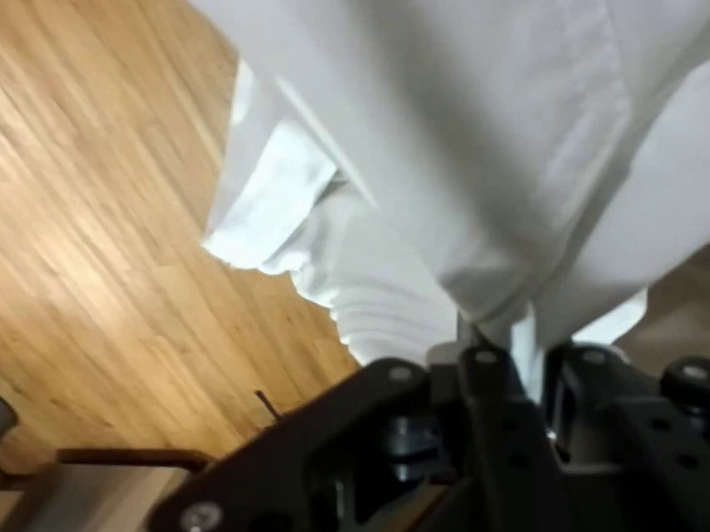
Input: How far do you reckon pixel (210,315) is from pixel (292,297)? (in meters) Number only.
Output: 0.28
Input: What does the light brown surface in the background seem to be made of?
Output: It seems to be made of wood or a wood-look laminate.
Input: Based on this photo, what's the distance between pixel (4,392) and the cloth @ (477,140)? (in meters) Number only.
Output: 2.59
Input: For pixel (4,392) and pixel (210,315), how much farther from the camera is the first? (in meters) Number only.
Output: 0.62
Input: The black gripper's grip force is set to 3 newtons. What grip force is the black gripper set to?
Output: 3 newtons
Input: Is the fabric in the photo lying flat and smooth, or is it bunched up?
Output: It is bunched up and creased, with loose folds.
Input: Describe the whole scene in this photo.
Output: A black gripper at the bottom of the view is pinching a piece of white fabric, which hangs in loose folds. Behind it is a light brown wood-grain surface, with part of a boxy object in the lower left corner.
Input: The cloth @ (477,140) is how far from the camera? (in meters) Number only.
Output: 0.15
